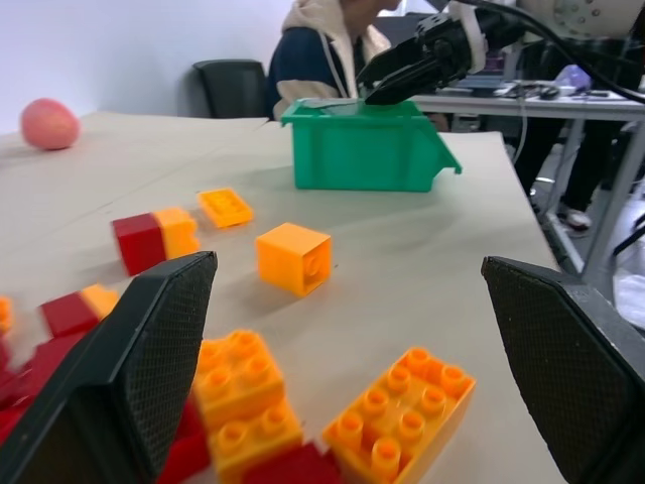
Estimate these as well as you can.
distance from point (505,170) to the person at (323,51) is roughly 63 cm
Between point (579,434) and the person at (323,51), the object deeper in the scene is the person at (323,51).
Point (146,440) appears at a camera distance of 6 cm.
Along the camera's viewing axis, point (380,202) is 41 cm out.
Point (379,163) lies at roughly 40 cm from the camera.
From where the picture was taken, point (621,174) is about 113 cm away.
The scene depth at point (505,170) is 50 cm.
